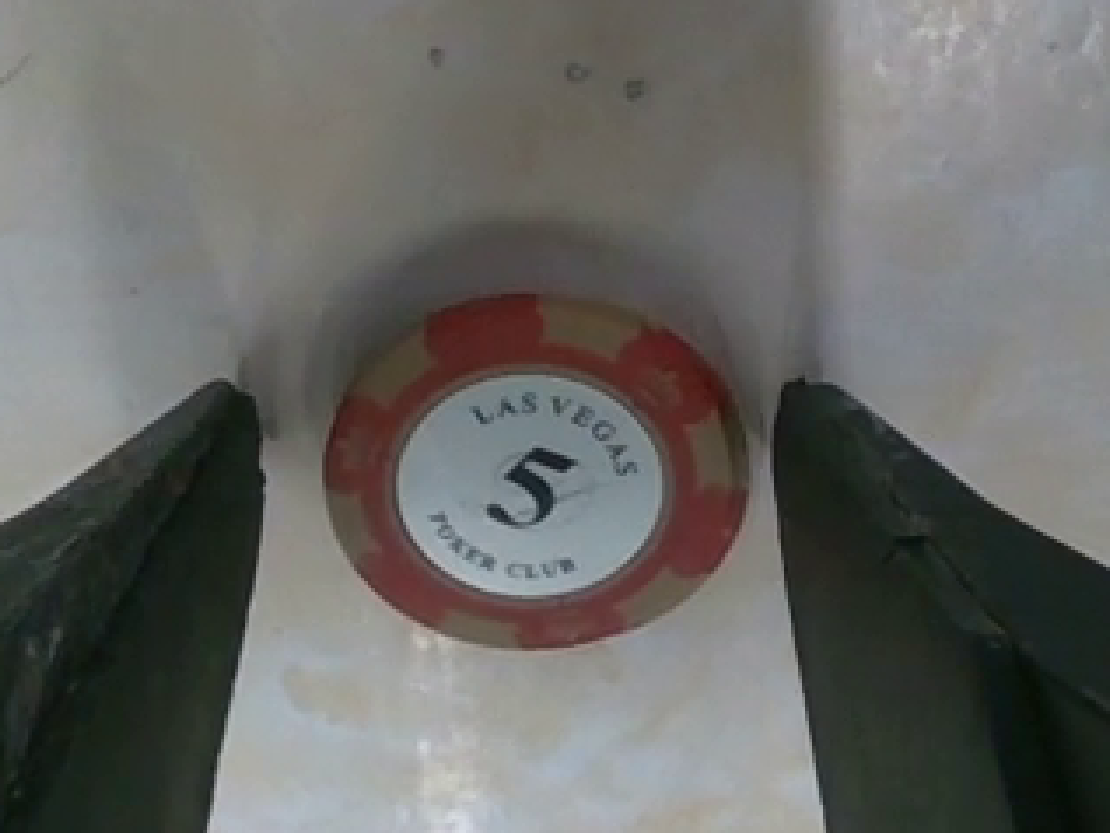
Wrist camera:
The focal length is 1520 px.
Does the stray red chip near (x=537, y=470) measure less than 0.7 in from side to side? no
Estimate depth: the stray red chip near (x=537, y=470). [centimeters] 14.7
